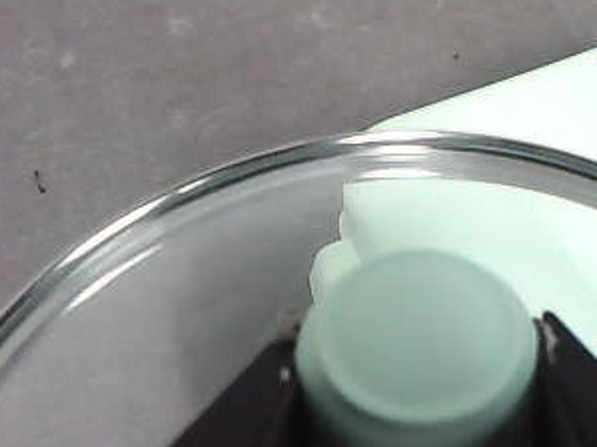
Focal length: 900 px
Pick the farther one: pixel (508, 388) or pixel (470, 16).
Pixel (470, 16).
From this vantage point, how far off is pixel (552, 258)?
0.177 m.
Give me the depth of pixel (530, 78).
0.377 m.
